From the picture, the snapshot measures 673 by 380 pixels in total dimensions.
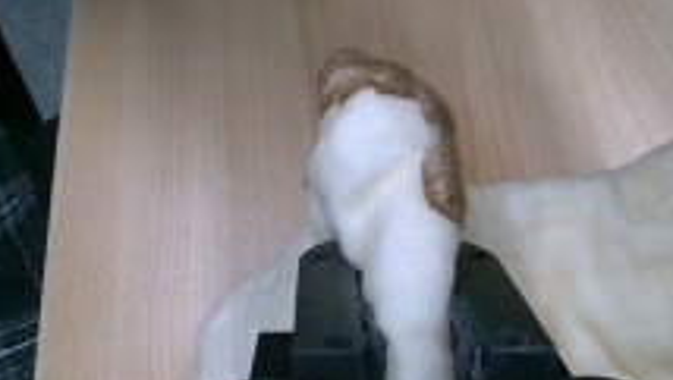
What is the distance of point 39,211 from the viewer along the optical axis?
0.896ft

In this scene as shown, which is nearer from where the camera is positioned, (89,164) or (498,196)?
(498,196)

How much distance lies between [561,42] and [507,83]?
2.3 centimetres

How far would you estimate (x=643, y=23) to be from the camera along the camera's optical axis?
0.213 metres

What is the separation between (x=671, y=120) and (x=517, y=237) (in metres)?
0.060

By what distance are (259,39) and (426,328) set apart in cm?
16.5

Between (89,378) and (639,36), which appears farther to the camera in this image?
(639,36)

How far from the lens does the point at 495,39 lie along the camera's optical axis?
0.715 ft

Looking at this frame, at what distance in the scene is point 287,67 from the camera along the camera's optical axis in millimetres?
224

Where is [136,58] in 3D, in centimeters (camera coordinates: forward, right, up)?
(23.7, -6.8, 4.5)

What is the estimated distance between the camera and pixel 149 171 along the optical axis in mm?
209

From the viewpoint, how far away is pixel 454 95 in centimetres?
20.8

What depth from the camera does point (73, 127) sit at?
22.3cm

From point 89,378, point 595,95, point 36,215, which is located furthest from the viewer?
point 36,215

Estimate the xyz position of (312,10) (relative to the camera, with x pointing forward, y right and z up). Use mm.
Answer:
(236, -8, 60)

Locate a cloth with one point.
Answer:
[385, 199]

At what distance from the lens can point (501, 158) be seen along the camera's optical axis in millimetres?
193

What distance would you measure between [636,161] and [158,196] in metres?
0.135
